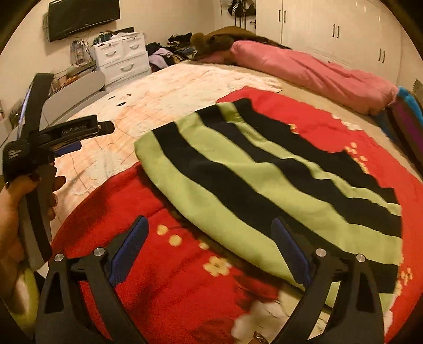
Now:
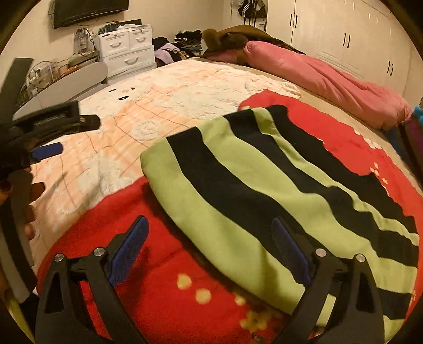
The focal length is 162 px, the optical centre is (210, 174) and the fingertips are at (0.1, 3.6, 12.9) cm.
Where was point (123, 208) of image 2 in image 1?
[122, 184]
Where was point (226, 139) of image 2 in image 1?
[197, 128]
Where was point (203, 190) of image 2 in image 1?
[178, 165]
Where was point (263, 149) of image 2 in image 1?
[226, 133]
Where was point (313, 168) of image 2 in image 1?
[273, 146]
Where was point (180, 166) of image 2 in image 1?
[162, 150]
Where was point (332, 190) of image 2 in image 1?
[289, 161]
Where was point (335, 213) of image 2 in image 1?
[292, 181]
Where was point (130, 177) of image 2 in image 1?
[129, 164]
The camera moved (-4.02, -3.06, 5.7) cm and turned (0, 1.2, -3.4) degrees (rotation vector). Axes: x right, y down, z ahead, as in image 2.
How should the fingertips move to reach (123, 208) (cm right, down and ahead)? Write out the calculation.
Same point in image 1: (122, 184)
Lens distortion: too large to triangulate
Depth ≈ 15.5 cm
Right of the camera ≈ -9.4 cm
Down from the camera ≈ 3.7 cm
From the fingertips = (right, down, depth) − fingertips = (-9.4, 3.7, 15.5) − (0.1, 3.6, 12.9) = (-9.5, 0.1, 2.6) cm
Would closing now pinch that exact spot? no
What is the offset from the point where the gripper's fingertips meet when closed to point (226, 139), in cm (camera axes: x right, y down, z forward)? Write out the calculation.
Same point in image 1: (197, 128)
Lens distortion: small
With the camera's turn undone = (197, 128) rotated by (0, -1.2, 3.4) degrees = (196, 127)
Parallax in x = 196 − 226 = -30 px
Pixels from centre = 196 − 210 = -14 px
Depth = (focal length × move right − pixels from centre × move ahead) ÷ parallax = (162 × (-4.02) − (-14) × 5.7) ÷ (-30) = (-651.24 − (-79.8)) ÷ (-30) = -571.44 ÷ (-30) = 19.0 cm
Right of the camera = (x − centre x) × depth ÷ focal length = (226 − 210) × 19.0 ÷ 162 = 1.9 cm
Down from the camera = (y − centre y) × depth ÷ focal length = (139 − 174) × 19.0 ÷ 162 = -4.1 cm
From the fingertips = (right, down, depth) − fingertips = (1.9, -4.1, 19.0) − (0.1, 3.6, 12.9) = (1.8, -7.7, 6.1) cm
Would closing now pinch that exact spot? no
